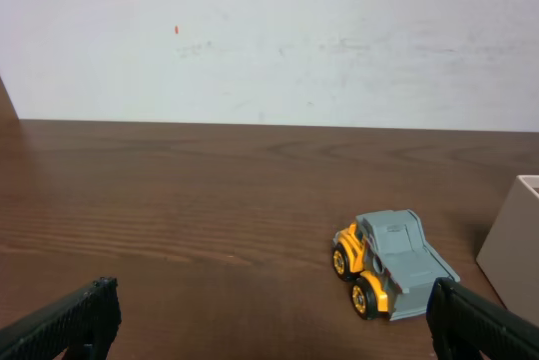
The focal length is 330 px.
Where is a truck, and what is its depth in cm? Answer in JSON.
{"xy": [384, 256], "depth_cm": 24.9}
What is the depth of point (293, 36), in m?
0.534
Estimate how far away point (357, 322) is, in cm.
27.1
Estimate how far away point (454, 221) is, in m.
0.379
